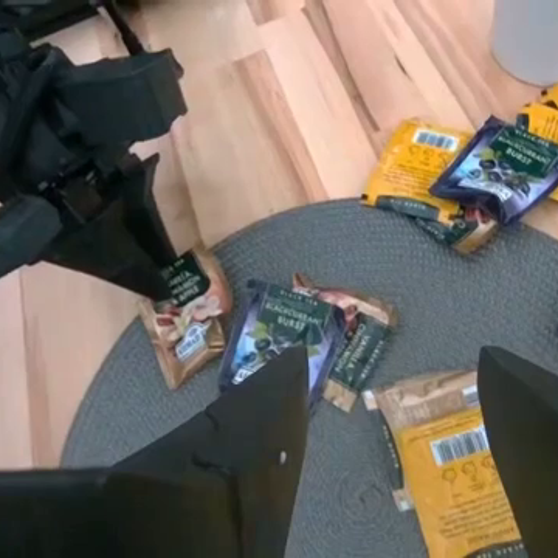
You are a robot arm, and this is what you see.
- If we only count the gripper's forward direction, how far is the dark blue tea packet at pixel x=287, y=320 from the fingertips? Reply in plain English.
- Close to 17.9 cm.
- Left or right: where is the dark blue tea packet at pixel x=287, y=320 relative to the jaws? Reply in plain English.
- I'd say left.
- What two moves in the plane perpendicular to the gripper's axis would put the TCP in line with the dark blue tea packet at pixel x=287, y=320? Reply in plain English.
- You'd move 4.9 cm to the left and 7.2 cm down.
